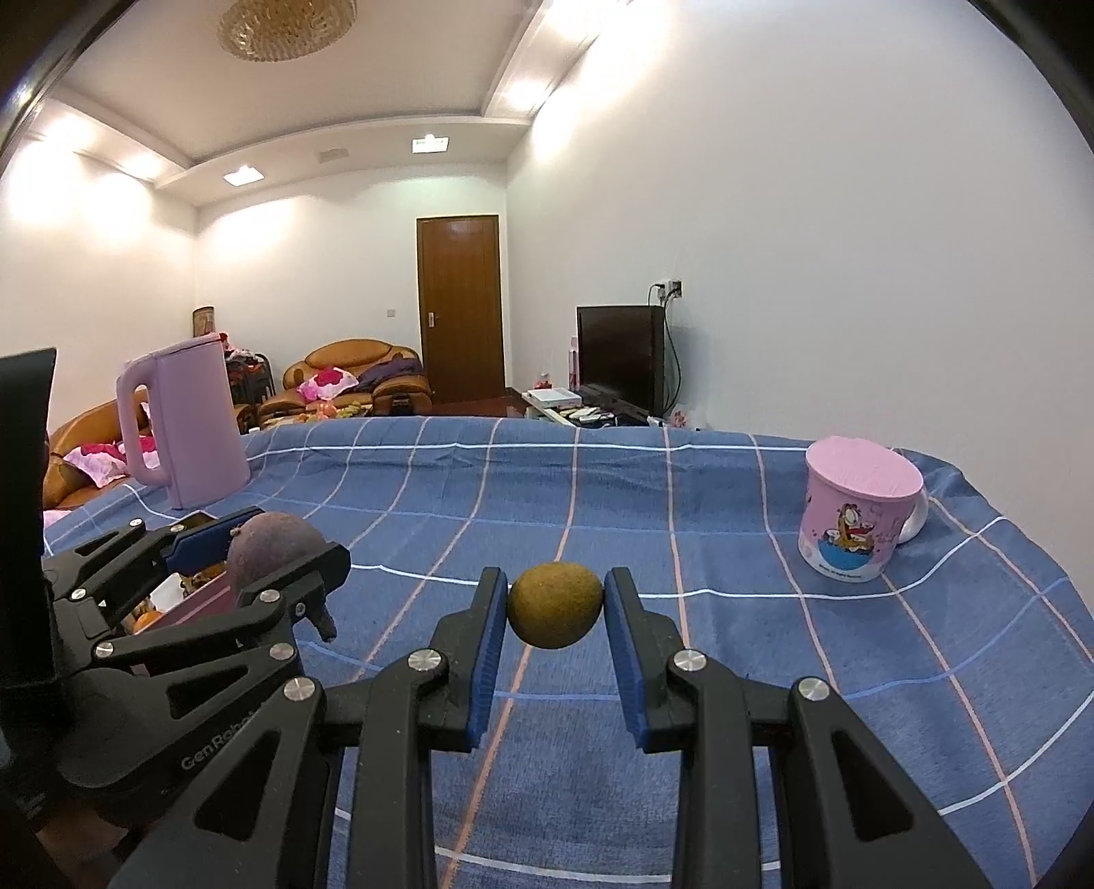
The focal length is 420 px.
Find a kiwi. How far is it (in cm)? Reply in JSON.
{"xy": [556, 614], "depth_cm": 10.9}
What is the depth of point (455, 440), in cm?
43.6
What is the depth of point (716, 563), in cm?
28.9
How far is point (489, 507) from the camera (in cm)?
38.8
